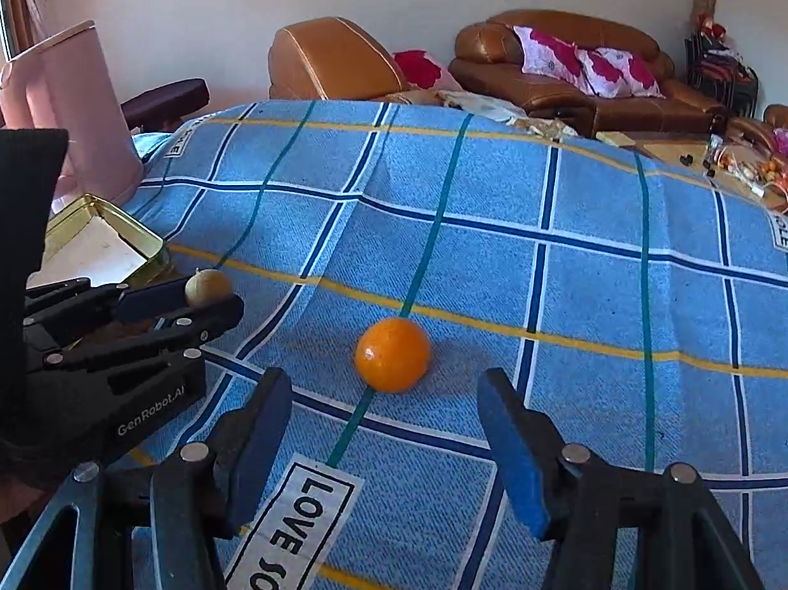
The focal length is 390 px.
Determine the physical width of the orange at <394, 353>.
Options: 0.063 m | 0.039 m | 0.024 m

0.039 m

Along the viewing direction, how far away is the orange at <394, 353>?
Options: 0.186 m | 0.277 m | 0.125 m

0.186 m

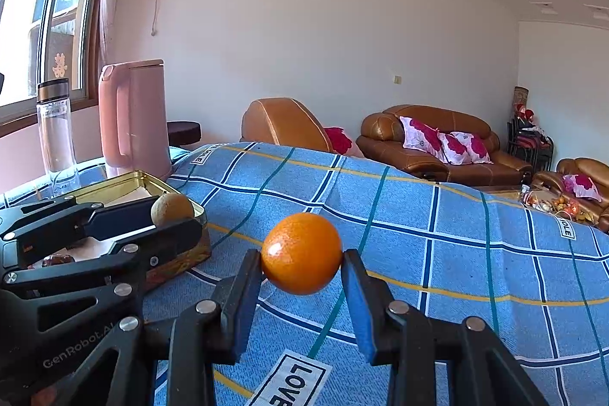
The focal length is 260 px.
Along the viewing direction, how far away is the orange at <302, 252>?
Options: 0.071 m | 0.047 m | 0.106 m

0.106 m

